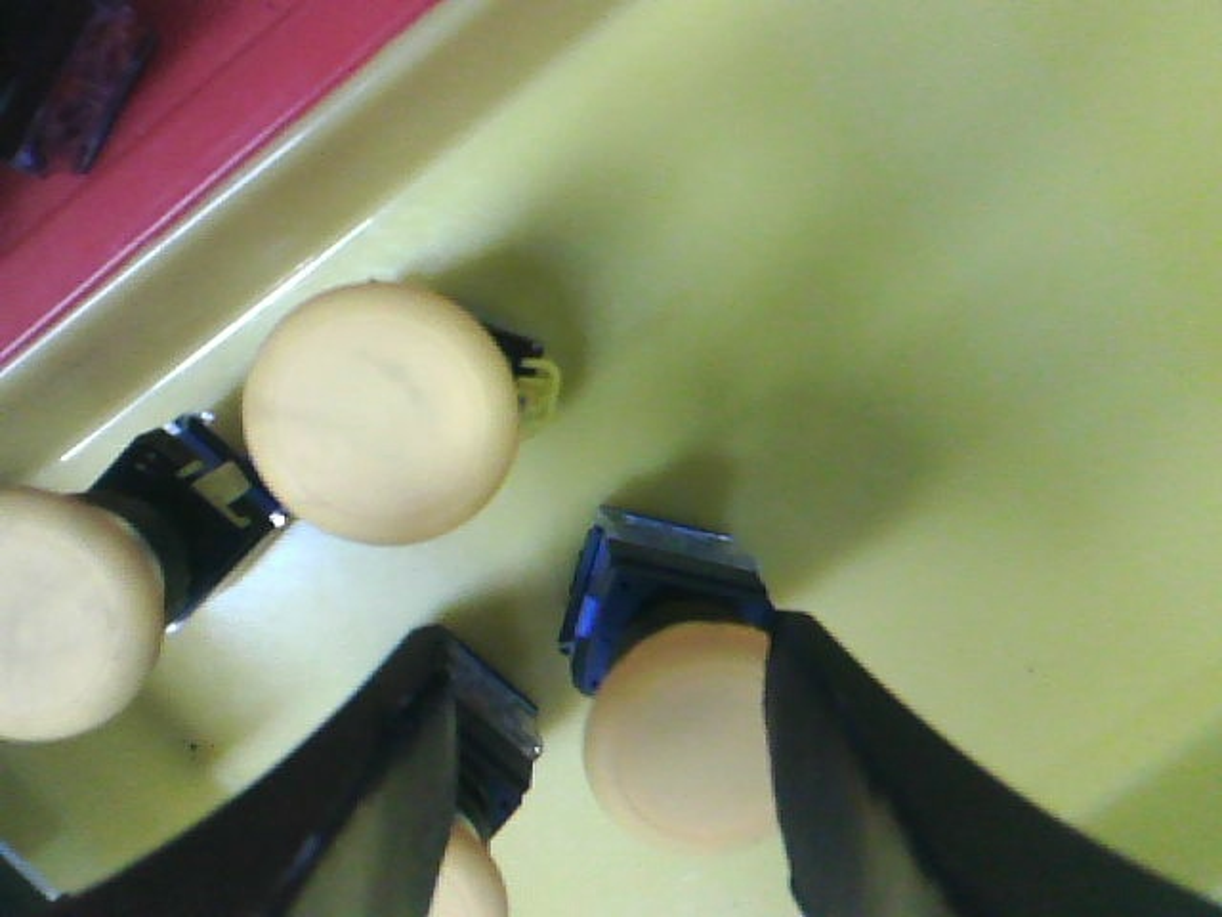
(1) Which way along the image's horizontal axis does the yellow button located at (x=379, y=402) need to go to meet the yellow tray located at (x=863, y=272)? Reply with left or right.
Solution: Right.
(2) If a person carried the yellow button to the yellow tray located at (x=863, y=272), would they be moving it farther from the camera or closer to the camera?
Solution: Farther.
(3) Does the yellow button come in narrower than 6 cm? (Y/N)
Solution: Y.
